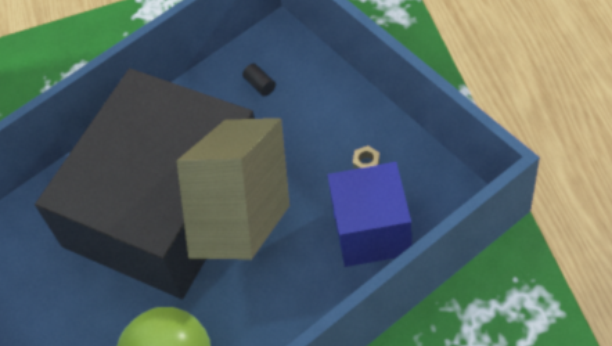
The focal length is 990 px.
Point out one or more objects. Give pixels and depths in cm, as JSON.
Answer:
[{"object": "block", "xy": [233, 188], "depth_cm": 63.9}, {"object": "cube", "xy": [370, 213], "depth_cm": 70.6}, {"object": "cap", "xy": [259, 79], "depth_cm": 82.4}, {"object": "box", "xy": [135, 181], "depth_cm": 71.9}]

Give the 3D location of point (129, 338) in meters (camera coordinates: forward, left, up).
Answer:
(0.662, 0.118, -0.111)

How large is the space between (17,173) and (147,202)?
0.502 ft

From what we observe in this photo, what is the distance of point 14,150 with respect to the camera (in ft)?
2.553

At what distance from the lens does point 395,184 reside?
716 mm

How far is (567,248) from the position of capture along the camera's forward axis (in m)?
1.476

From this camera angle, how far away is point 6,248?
0.780 meters

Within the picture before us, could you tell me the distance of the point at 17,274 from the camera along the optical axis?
76.7cm

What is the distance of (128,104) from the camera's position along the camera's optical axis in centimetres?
75.7

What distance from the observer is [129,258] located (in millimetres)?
717

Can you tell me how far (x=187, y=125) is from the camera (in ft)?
2.432

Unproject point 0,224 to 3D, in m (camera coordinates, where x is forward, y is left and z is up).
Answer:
(0.793, 0.248, -0.042)

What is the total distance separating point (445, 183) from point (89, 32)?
359 millimetres
